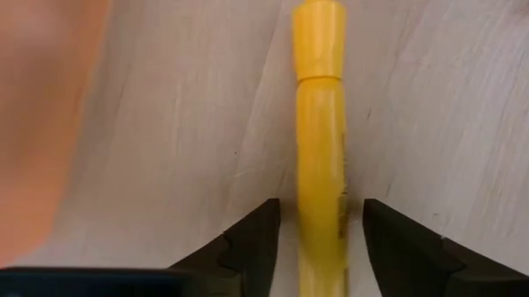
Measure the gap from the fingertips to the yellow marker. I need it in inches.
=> 1.1 inches
